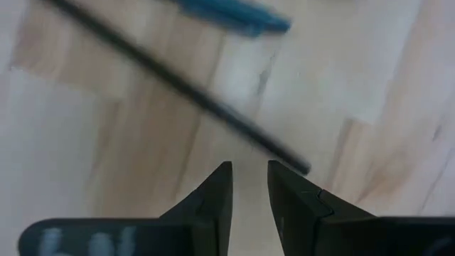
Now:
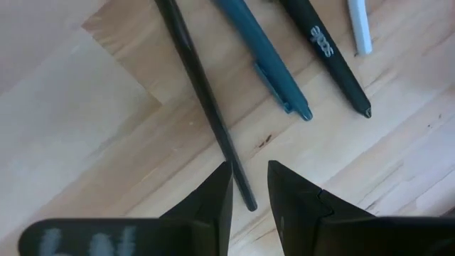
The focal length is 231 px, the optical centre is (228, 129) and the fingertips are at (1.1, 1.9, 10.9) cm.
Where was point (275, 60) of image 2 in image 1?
out of view
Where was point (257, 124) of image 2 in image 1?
[236, 69]
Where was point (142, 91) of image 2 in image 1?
[94, 96]
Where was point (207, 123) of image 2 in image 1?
[181, 95]
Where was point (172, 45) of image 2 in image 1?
[97, 40]
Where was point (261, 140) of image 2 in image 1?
[255, 84]
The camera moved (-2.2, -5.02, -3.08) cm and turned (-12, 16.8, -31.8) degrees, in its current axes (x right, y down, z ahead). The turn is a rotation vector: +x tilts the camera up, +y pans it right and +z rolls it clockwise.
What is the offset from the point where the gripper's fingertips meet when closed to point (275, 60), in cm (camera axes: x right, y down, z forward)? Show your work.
Match in image 1: out of view, so can't triangulate
Estimated depth ≈ 11.1 cm
Right of the camera = (x - centre x) * depth / focal length = (275 - 228) * 11.1 / 231 = 2.3 cm
Down from the camera = (y - centre y) * depth / focal length = (60 - 129) * 11.1 / 231 = -3.3 cm
Offset = (right, down, depth) - fingertips = (2.3, -3.3, 11.1) - (1.1, 1.9, 10.9) = (1.2, -5.2, 0.2) cm
Between the fingers? no
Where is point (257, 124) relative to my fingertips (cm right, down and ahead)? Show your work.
Match in image 1: (236, 69)
Lens distortion: small
Corrected for the turn = (236, 69) rotated by (12, -16.8, 31.8) degrees = (216, 10)
Shift in y = 10 - 124 = -114 px
Pixels from centre = 10 - 129 = -119 px
Depth = (focal length * move down - pixels from centre * move ahead) / shift = (231 * (-5.02) - (-119) * (-3.08)) / (-114) = (-1159.62 - 366.52) / (-114) = -1526.14 / (-114) = 13.4 cm
Right of the camera = (x - centre x) * depth / focal length = (257 - 228) * 13.4 / 231 = 1.7 cm
Down from the camera = (y - centre y) * depth / focal length = (124 - 129) * 13.4 / 231 = -0.3 cm
Offset = (right, down, depth) - fingertips = (1.7, -0.3, 13.4) - (1.1, 1.9, 10.9) = (0.6, -2.2, 2.5) cm
Between the fingers? no
